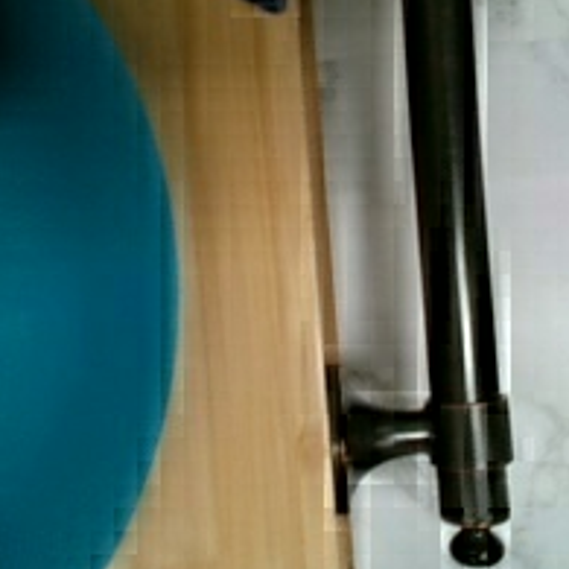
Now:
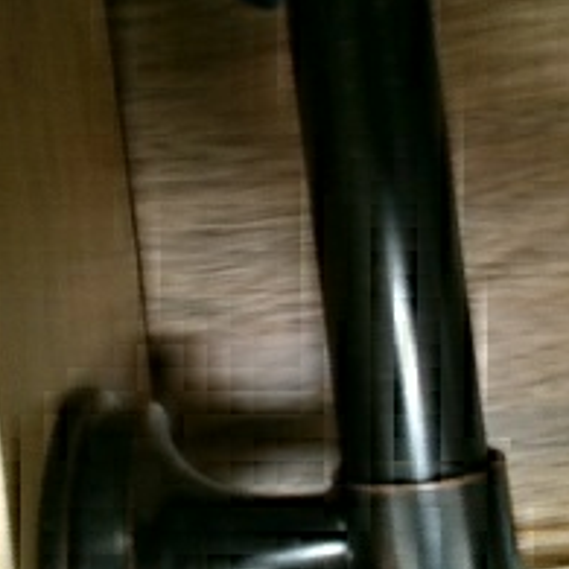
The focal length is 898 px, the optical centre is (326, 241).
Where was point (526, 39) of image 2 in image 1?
out of view
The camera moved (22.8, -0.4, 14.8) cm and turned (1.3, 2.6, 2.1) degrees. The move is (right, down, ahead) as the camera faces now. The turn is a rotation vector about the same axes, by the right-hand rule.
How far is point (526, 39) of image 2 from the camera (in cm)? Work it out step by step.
Same point in image 1: out of view, so can't triangulate
Depth: about 19.8 cm
